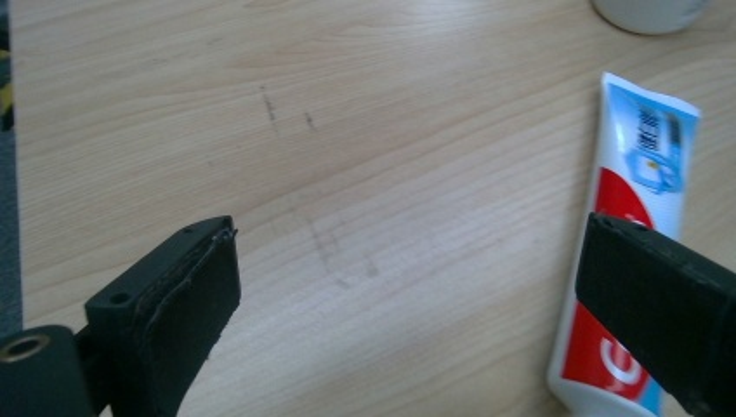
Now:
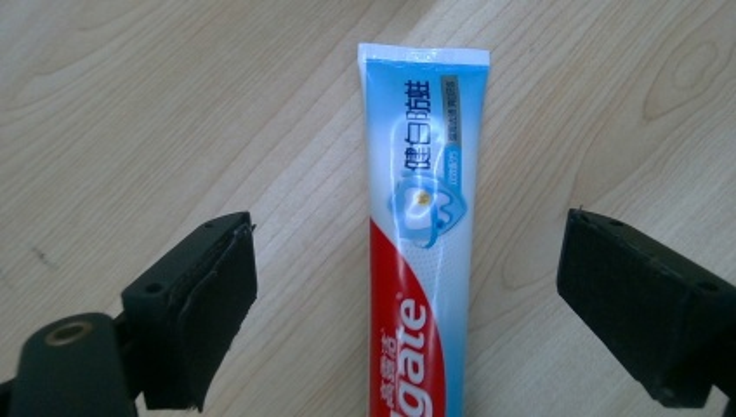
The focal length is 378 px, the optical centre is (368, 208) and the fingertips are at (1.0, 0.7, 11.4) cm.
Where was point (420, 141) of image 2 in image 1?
[650, 133]
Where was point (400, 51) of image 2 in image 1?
[635, 87]
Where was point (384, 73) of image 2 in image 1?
[622, 94]
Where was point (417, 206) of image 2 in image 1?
[647, 167]
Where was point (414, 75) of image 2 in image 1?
[643, 103]
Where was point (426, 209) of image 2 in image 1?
[654, 170]
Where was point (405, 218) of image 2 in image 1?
[637, 169]
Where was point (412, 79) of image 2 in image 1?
[643, 104]
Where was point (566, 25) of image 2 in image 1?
out of view
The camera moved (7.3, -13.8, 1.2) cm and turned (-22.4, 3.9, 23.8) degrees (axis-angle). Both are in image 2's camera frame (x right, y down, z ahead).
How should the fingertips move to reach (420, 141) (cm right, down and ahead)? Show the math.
In image 1: (650, 133)
Lens distortion: small
Without the rotation = (650, 133) rotated by (22.4, -3.9, -23.8) degrees = (577, -165)
Shift in y = -165 − 141 = -306 px
Pixels from centre = -165 − 208 = -373 px
Depth = (focal length × move down − pixels from centre × move ahead) ÷ shift = (378 × (-13.8) − (-373) × 1.2) ÷ (-306) = (-5216.4 − (-447.6)) ÷ (-306) = -4768.8 ÷ (-306) = 15.6 cm
Right of the camera = (x − centre x) × depth ÷ focal length = (420 − 368) × 15.6 ÷ 378 = 2.1 cm
Down from the camera = (y − centre y) × depth ÷ focal length = (141 − 208) × 15.6 ÷ 378 = -2.8 cm
From the fingertips = (right, down, depth) − fingertips = (2.1, -2.8, 15.6) − (1.0, 0.7, 11.4) = (1.1, -3.5, 4.2) cm
Is that point where the fingertips would close? no
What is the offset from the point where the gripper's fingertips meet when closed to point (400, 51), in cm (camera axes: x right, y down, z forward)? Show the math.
In image 1: (635, 87)
Lens distortion: small
Without the rotation = (635, 87) rotated by (22.4, -3.9, -23.8) degrees = (550, -228)
Shift in y = -228 − 51 = -279 px
Pixels from centre = -228 − 208 = -436 px
Depth = (focal length × move down − pixels from centre × move ahead) ÷ shift = (378 × (-13.8) − (-436) × 1.2) ÷ (-279) = (-5216.4 − (-523.2)) ÷ (-279) = -4693.2 ÷ (-279) = 16.8 cm
Right of the camera = (x − centre x) × depth ÷ focal length = (400 − 368) × 16.8 ÷ 378 = 1.4 cm
Down from the camera = (y − centre y) × depth ÷ focal length = (51 − 208) × 16.8 ÷ 378 = -7.0 cm
From the fingertips = (right, down, depth) − fingertips = (1.4, -7.0, 16.8) − (1.0, 0.7, 11.4) = (0.4, -7.7, 5.4) cm
Is that point where the fingertips would close? no
